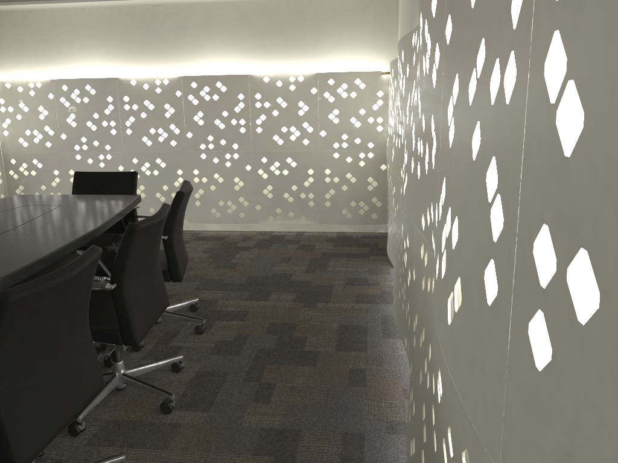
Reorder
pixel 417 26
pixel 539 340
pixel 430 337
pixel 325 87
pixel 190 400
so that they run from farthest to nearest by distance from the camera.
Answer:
1. pixel 325 87
2. pixel 190 400
3. pixel 417 26
4. pixel 430 337
5. pixel 539 340

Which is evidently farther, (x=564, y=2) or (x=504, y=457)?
(x=504, y=457)

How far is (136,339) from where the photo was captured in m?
1.90

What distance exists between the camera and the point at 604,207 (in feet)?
1.02

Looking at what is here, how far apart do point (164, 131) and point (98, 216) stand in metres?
2.46

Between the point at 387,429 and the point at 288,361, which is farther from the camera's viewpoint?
the point at 288,361

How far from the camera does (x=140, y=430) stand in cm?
193

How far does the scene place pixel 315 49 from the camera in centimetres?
460

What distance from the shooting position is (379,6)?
14.6 ft

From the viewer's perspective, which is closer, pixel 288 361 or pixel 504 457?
pixel 504 457

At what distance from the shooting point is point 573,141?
1.79 ft

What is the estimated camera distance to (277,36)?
461cm

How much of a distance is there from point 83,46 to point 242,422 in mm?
4121

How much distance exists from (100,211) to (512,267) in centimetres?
240

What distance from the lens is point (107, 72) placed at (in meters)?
4.85

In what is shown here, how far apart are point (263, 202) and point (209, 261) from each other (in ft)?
3.17

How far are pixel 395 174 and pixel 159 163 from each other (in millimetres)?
2802

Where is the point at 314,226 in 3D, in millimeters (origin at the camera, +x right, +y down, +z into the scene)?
(48, -42, 4957)

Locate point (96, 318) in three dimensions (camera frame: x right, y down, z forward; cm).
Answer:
(-79, 32, 198)

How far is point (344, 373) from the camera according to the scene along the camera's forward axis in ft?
7.62

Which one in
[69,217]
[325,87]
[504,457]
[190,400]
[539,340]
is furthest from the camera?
[325,87]

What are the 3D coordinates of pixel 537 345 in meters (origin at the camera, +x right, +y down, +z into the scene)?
(0.28, 0.14, 0.66)

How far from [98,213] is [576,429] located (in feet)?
8.07
